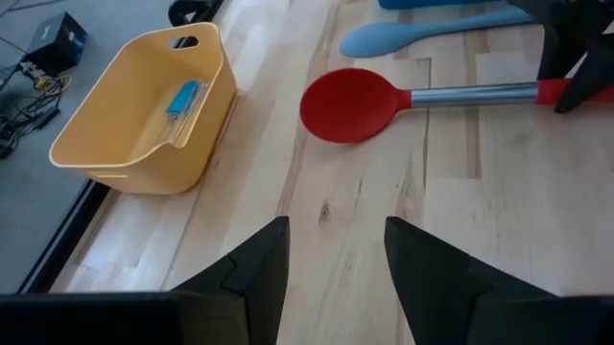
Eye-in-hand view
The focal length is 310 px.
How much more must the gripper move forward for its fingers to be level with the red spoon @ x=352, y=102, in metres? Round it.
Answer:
~0.22 m
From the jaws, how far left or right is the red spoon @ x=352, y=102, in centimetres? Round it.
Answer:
3 cm right
